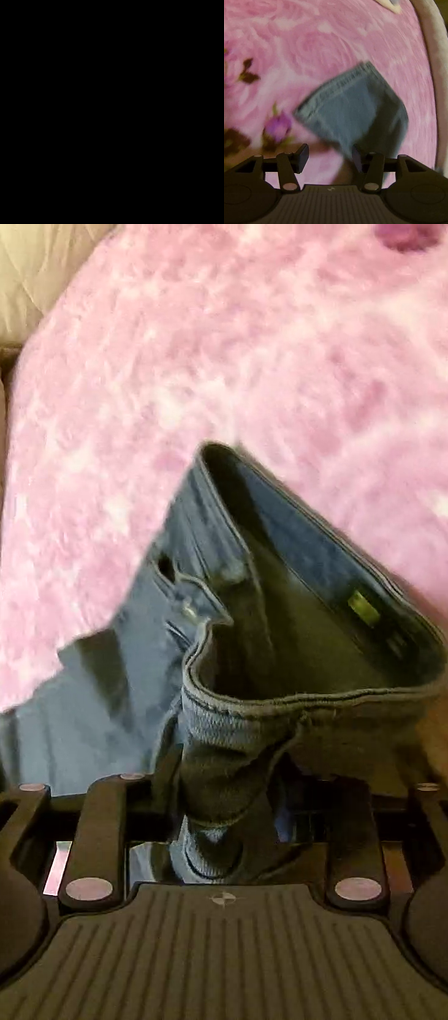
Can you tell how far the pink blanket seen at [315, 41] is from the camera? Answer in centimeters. 16.4 cm
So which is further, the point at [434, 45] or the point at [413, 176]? the point at [434, 45]
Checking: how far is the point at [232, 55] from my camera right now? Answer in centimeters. 10.1 cm
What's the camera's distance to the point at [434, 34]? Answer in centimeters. 43.7 cm
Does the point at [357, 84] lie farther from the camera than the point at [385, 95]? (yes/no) no
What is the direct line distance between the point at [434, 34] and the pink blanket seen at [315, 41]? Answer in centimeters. 60.5 cm
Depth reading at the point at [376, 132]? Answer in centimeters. 22.8 cm
